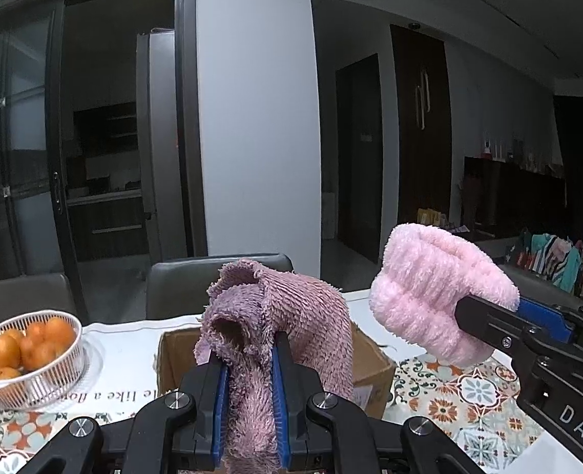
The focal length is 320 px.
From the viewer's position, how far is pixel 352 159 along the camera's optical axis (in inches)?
135.39

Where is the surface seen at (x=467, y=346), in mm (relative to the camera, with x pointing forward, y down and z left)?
(140, 54, -95)

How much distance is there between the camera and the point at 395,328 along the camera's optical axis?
0.16 metres

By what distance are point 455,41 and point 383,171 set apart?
1.71 m

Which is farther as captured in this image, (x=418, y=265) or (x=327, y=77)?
(x=327, y=77)

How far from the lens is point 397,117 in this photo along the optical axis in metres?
2.51

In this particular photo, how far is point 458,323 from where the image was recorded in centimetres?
13.9

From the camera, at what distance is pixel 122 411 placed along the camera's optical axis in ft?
1.24

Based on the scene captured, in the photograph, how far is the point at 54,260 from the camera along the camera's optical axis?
4.404 ft

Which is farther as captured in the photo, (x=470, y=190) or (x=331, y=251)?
(x=331, y=251)

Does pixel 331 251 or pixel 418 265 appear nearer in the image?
pixel 418 265

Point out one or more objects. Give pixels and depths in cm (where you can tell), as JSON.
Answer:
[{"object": "mauve ribbed fuzzy cloth", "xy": [295, 317], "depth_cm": 12.2}, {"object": "open cardboard box", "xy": [372, 374]}, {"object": "pink cloth", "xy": [438, 292], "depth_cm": 14.5}]

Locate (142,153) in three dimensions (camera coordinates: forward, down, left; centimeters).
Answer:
(152.0, -46.2, 78.7)

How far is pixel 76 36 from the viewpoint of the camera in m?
1.82

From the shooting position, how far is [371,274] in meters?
2.86

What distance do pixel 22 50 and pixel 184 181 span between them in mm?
1254

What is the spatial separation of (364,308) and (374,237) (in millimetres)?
2531

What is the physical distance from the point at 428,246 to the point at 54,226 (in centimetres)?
173.5
